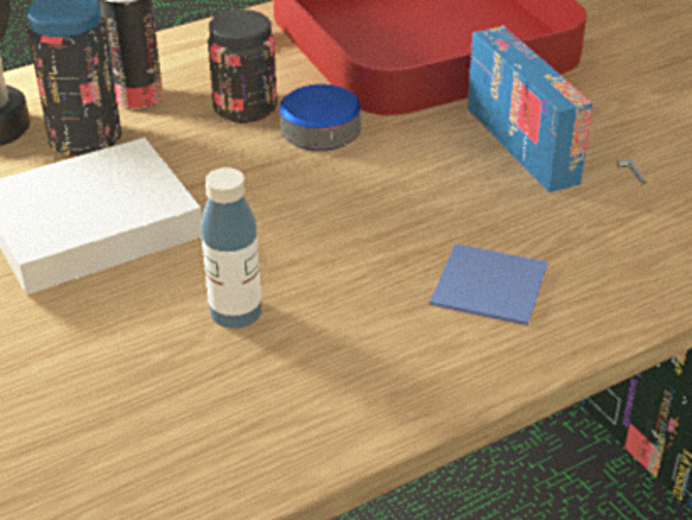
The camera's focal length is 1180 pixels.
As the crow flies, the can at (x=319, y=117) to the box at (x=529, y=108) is 21.2 cm.
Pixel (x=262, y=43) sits 120.8 cm from the camera.
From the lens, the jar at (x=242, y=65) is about 120.8 cm away.
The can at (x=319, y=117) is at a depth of 120.0 cm.
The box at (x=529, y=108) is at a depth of 114.7 cm.
